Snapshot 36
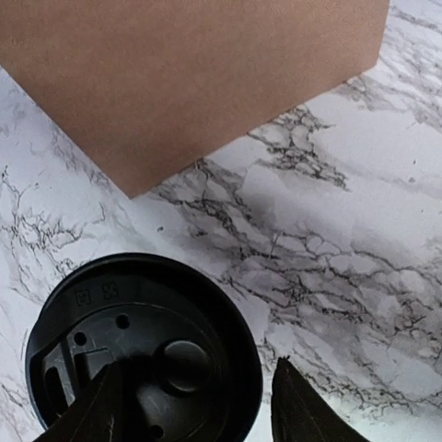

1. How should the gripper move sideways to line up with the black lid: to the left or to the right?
left
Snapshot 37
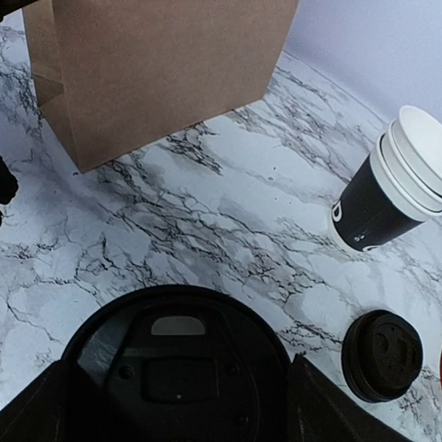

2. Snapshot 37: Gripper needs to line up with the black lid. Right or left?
right
